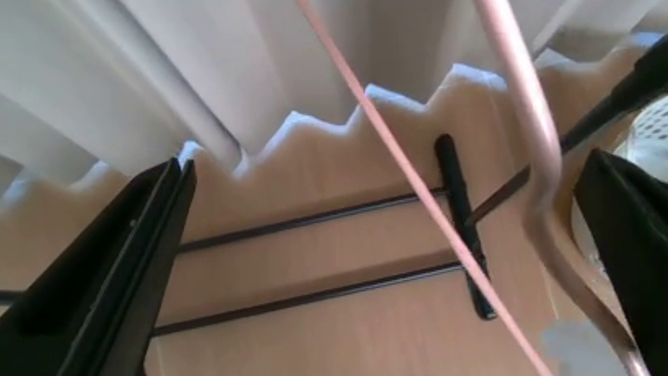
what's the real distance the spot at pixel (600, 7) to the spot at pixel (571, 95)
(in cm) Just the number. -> 24.1
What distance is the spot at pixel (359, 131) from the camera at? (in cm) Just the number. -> 117.7
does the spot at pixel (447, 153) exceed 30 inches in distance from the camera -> yep
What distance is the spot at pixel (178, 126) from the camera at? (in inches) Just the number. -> 41.7
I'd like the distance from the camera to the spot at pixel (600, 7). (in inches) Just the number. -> 37.2
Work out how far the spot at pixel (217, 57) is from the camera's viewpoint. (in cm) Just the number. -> 76.3
